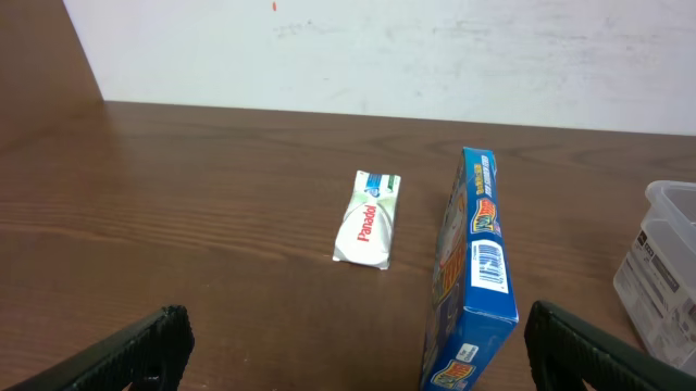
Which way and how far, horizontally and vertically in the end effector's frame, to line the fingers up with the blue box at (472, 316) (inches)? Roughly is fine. right: 2, down: 2
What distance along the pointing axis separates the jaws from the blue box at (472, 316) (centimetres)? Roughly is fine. 5
